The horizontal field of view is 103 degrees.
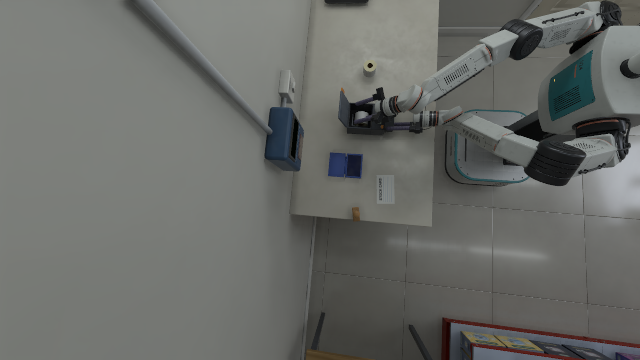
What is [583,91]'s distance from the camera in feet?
2.955

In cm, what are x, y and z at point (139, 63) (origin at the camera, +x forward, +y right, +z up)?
(32.3, -22.8, 14.7)

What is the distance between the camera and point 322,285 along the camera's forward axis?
6.438ft

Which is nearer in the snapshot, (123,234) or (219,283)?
(123,234)

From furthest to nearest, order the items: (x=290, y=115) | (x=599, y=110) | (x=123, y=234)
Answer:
(x=599, y=110), (x=290, y=115), (x=123, y=234)

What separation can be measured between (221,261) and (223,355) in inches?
9.64

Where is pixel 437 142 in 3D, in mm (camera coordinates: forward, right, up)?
(2008, 924, 295)

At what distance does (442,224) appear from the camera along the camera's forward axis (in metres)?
1.921

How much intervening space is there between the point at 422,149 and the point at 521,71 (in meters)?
1.605

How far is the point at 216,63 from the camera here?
0.494 metres

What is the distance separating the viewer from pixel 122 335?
327 mm

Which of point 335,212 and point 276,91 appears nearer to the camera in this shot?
point 276,91

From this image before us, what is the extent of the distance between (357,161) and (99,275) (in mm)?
967

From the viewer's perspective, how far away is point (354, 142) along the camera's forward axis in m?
1.167

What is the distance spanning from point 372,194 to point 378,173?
0.098m

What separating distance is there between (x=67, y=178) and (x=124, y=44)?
16.7 centimetres

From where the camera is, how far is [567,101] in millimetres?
968

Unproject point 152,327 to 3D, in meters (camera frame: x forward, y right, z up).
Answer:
(0.378, -0.248, -0.218)

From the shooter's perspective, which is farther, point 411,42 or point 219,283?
point 411,42

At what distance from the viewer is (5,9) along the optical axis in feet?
0.653

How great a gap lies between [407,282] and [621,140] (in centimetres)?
142.7

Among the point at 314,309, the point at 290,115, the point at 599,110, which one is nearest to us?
the point at 290,115

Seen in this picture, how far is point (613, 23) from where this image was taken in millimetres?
887
